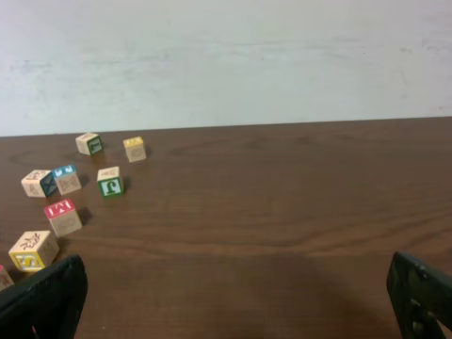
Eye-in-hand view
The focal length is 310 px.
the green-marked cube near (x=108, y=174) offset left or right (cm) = left by 17
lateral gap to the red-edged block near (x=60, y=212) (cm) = left by 20
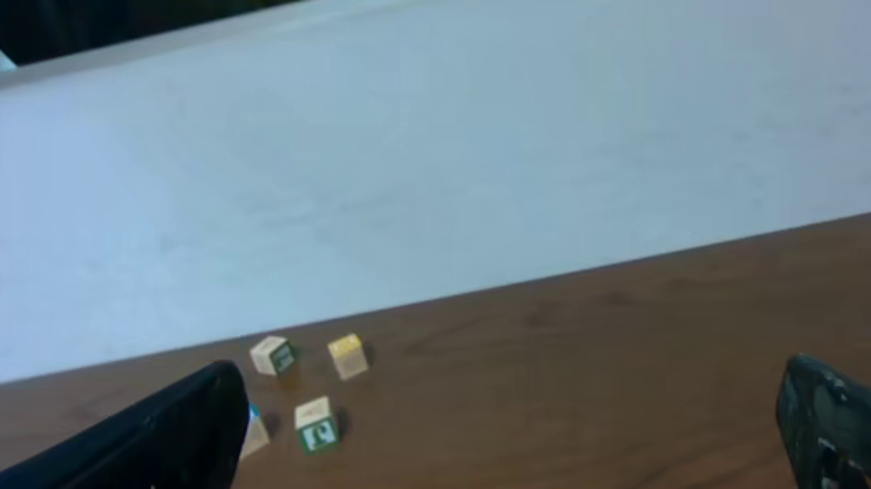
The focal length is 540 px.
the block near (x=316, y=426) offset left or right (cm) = left by 16
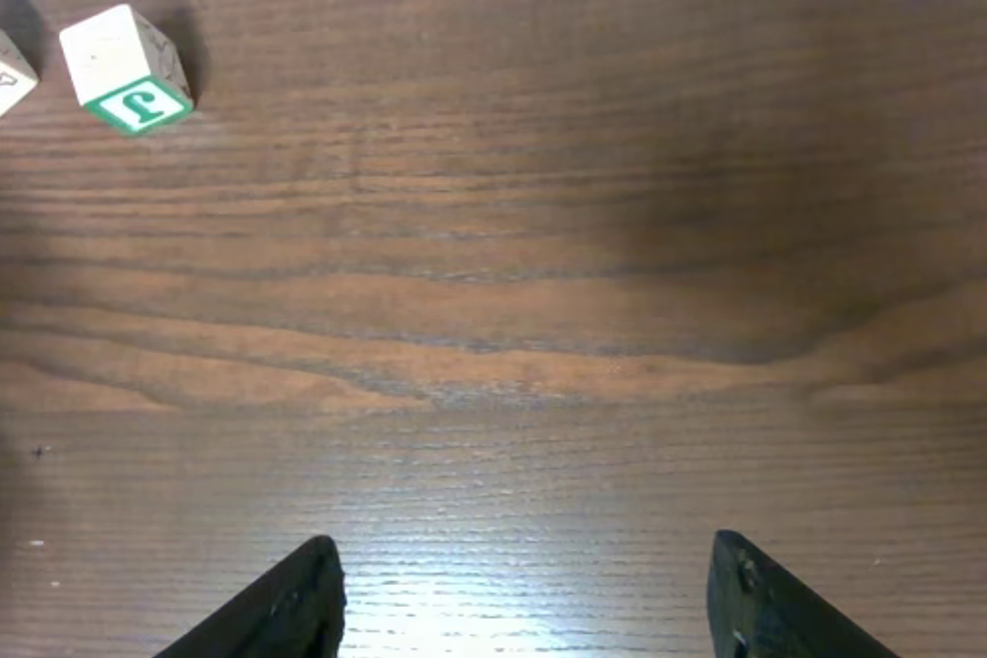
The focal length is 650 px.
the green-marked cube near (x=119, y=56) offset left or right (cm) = left by 14
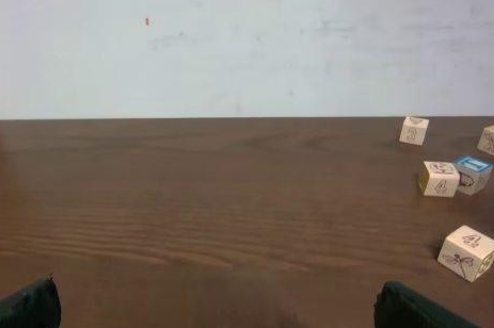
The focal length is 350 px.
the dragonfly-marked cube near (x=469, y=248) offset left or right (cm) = right by 21
